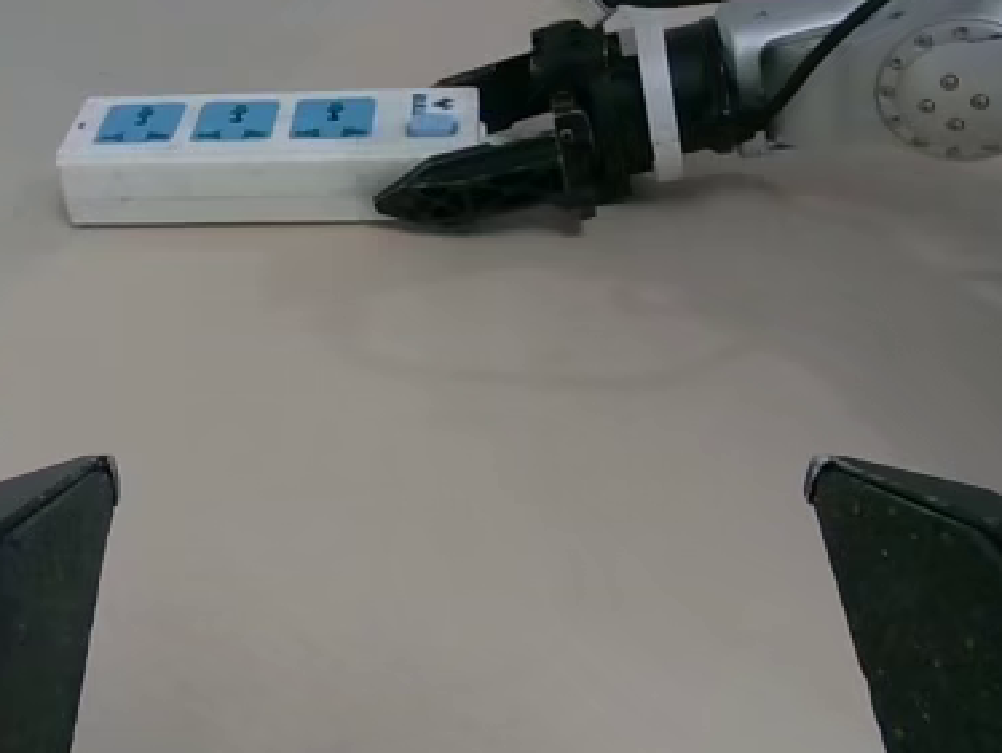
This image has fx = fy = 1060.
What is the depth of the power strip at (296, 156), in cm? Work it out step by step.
Physical size ~ 15.7 cm
Edges: (60, 163), (440, 153)
Apparent size = sqrt((440 - 60)**2 + (163 - 153)**2) = 380 px
Distance from the camera = focal length * physical size / apparent size = 1060 * 15.7 / 380 = 43.8 cm
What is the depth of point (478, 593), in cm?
30.0
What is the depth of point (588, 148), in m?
0.399
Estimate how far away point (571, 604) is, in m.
0.295
